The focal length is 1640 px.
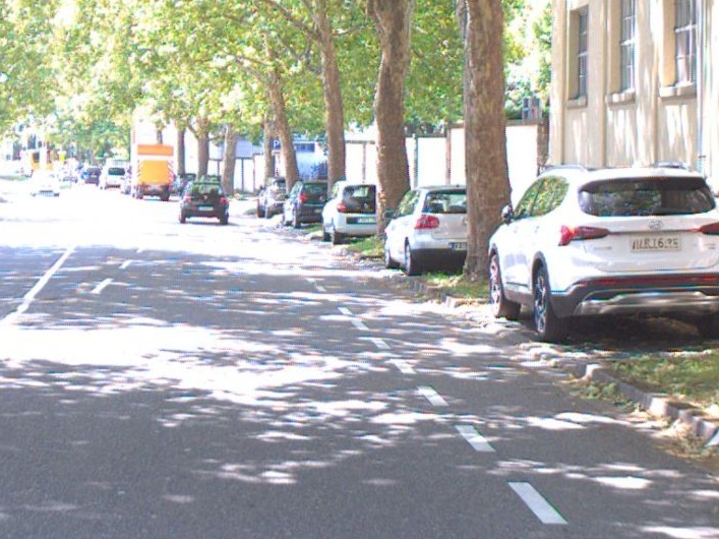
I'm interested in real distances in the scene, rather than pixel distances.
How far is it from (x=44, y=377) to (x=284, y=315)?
20.8ft

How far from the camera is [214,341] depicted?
1553 centimetres

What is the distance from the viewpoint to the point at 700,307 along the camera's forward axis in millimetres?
16174

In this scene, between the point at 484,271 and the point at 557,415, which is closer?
the point at 557,415

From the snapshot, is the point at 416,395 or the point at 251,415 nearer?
the point at 251,415

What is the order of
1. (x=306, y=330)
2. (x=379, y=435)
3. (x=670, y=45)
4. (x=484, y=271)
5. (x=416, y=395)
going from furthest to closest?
(x=670, y=45) > (x=484, y=271) > (x=306, y=330) > (x=416, y=395) > (x=379, y=435)

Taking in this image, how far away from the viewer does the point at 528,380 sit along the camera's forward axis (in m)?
13.2

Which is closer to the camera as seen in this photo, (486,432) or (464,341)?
(486,432)

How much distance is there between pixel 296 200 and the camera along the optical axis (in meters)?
53.6

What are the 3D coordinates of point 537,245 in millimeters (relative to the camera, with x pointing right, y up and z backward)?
(1835, 244, -17099)

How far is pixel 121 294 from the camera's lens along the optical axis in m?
21.1

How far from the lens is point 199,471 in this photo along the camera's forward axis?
868 centimetres

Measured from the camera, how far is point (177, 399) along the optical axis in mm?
11412

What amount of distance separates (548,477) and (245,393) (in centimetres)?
358

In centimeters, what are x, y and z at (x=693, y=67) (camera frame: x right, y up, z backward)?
(502, 291, -2498)

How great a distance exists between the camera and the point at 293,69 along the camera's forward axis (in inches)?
2293

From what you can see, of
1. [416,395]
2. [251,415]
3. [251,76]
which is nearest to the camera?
[251,415]

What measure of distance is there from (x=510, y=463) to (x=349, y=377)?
151 inches

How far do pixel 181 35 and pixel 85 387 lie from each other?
145ft

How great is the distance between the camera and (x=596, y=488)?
853 centimetres

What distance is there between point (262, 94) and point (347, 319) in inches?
1751

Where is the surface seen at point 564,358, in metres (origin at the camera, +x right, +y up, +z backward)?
(1.81, -0.74, -14.71)

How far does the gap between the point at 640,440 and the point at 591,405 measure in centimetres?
144
